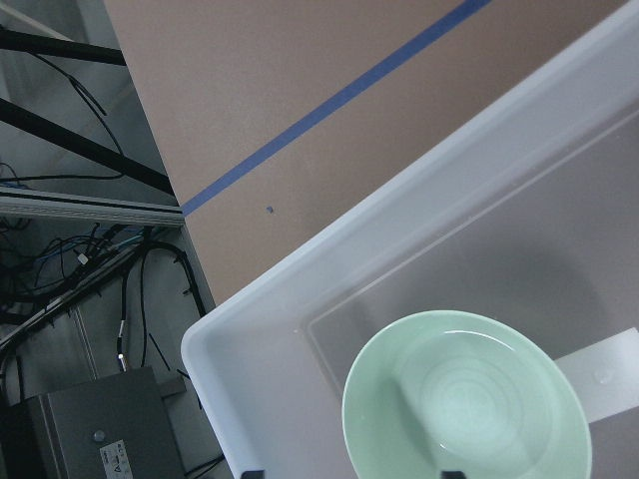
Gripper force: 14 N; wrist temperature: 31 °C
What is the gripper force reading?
The gripper force reading is 14 N.
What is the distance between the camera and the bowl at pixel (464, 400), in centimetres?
Somewhere near 27.2 cm.
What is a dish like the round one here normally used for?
Holding or serving food.
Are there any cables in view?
Yes, on the left side.
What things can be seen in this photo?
A pale green dish in a white plastic bin, a brown surface with a blue stripe, dark cables, metal bars and a dark box with a label.
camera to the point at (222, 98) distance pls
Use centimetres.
Looks like 36.6 cm.
